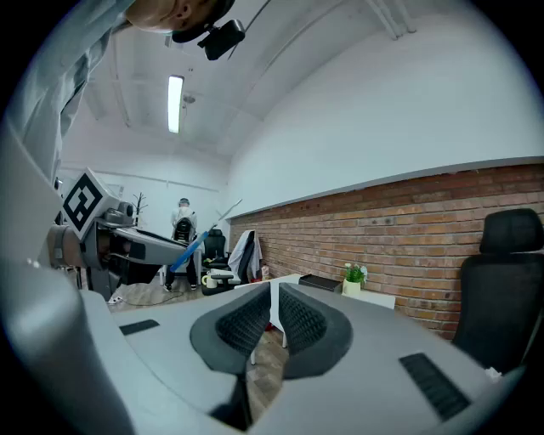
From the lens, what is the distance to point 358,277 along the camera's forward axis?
67.4cm

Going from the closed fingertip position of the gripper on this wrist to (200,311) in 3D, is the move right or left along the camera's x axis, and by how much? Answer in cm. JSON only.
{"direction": "left", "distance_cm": 3.1}

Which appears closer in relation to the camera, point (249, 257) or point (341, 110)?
point (341, 110)

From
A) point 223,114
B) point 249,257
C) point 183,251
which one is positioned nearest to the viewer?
point 183,251

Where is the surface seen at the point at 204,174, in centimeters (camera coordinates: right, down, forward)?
(-189.1, -120.9, 319.9)

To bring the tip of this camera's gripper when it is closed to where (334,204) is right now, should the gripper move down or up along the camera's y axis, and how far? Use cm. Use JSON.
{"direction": "up", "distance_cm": 16.8}

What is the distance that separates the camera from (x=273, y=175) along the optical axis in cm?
153.2

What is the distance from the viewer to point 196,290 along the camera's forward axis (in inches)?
82.03

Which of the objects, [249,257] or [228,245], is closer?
[249,257]

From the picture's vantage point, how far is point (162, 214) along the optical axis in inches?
99.55

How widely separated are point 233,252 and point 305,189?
4.353 feet

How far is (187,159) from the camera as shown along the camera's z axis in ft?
9.558

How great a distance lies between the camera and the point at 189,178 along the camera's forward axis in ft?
9.728

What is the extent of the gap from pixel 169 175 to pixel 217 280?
2.959 metres

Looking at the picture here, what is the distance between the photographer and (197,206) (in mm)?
3060

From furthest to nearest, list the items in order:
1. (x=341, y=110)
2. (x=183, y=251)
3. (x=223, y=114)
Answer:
(x=223, y=114) > (x=341, y=110) > (x=183, y=251)

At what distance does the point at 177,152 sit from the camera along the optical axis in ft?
8.985

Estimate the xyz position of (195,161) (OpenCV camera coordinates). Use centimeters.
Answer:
(-213.9, -155.4, 304.6)

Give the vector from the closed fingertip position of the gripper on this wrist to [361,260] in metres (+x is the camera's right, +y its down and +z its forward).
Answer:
(0.615, 0.236, 0.650)

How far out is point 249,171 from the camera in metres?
2.195

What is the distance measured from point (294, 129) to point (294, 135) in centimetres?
9.6

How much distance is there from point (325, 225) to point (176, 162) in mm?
3746

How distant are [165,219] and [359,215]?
11.933 ft

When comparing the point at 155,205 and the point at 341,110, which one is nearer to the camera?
the point at 341,110

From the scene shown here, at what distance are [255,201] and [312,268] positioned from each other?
119.8cm

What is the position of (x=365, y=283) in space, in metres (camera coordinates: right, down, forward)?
(0.619, 0.438, 0.701)

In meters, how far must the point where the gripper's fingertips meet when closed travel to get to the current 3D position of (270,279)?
1.639
